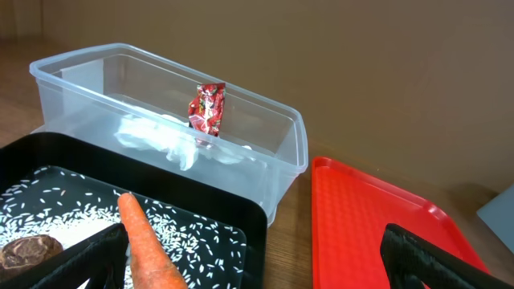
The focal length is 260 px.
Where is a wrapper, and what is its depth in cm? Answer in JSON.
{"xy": [207, 108], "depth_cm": 41.1}
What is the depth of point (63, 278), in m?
0.064
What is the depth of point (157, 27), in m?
0.555
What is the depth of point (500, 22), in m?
0.480
